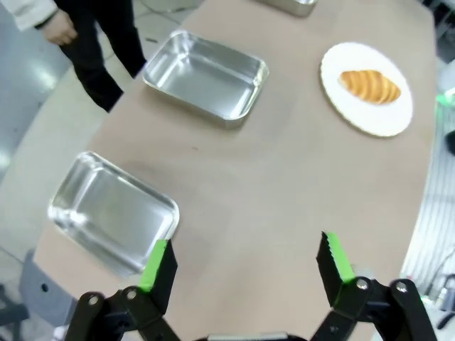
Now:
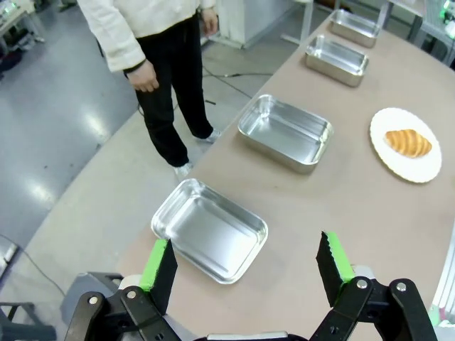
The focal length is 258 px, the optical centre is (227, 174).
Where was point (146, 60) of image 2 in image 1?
[58, 11]
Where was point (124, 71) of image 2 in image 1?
[36, 27]
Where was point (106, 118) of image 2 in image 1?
[45, 73]
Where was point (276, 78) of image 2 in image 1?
[203, 10]
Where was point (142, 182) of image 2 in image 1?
[85, 136]
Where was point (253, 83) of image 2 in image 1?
hidden
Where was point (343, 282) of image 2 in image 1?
on the gripper
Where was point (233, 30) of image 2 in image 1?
out of view
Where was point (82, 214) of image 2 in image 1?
[31, 180]
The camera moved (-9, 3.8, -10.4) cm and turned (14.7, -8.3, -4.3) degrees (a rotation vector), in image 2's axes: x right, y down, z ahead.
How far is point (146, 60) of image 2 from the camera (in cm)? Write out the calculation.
In image 1: (58, 11)
Lens distortion: too large to triangulate
Depth by eye: about 75.7 cm
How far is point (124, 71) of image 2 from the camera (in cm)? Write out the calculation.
In image 1: (36, 27)
Lens distortion: too large to triangulate
Depth by eye: about 76.0 cm
